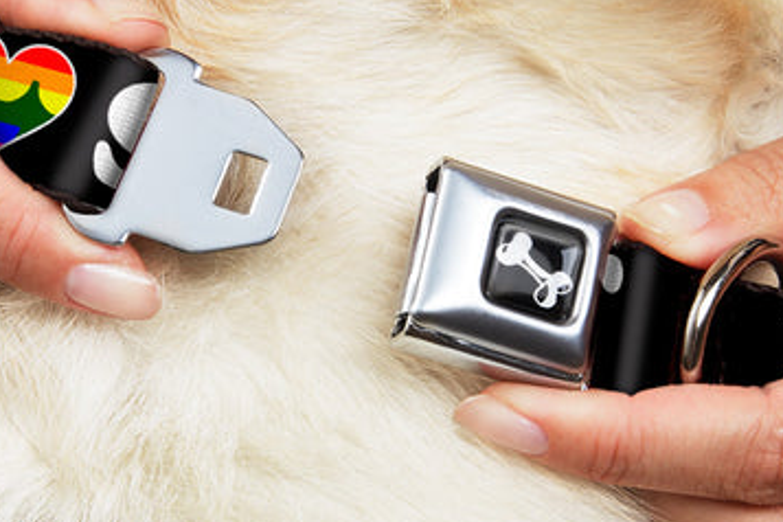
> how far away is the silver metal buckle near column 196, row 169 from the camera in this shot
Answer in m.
The z-distance from the camera to the silver metal buckle near column 196, row 169 is 0.241 m.
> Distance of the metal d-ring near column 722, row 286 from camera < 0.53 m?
Yes
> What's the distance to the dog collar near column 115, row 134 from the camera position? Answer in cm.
In this image, the depth of the dog collar near column 115, row 134 is roughly 24.1 cm.
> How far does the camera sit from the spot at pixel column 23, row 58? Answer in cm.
From the viewpoint of this photo, the spot at pixel column 23, row 58 is 24.4 cm away.
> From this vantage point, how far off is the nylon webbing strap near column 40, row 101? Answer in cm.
The camera sees the nylon webbing strap near column 40, row 101 at a depth of 24.4 cm.
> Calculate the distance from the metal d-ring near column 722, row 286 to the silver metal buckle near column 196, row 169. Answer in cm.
The silver metal buckle near column 196, row 169 lies at a distance from the metal d-ring near column 722, row 286 of about 8.1 cm.
